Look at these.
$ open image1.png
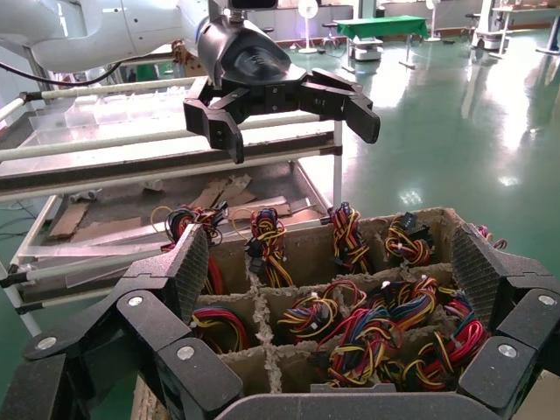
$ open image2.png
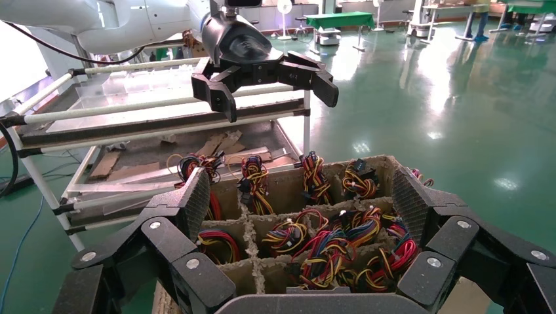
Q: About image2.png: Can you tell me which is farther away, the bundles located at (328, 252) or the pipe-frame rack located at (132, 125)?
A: The pipe-frame rack
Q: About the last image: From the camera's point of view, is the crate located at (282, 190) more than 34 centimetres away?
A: Yes
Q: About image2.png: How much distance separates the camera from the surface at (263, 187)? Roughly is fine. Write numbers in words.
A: Forty-eight centimetres
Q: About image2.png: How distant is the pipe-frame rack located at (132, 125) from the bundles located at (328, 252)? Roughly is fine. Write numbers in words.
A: Ninety-one centimetres
